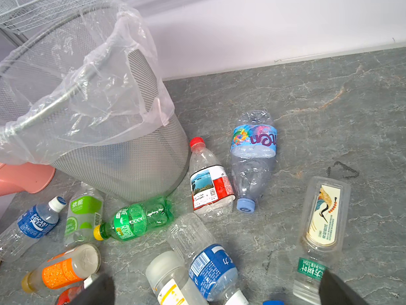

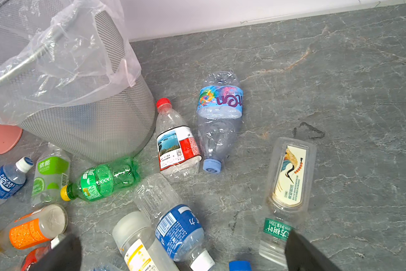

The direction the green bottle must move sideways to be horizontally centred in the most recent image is right.
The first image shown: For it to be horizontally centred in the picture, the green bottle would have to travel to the right.
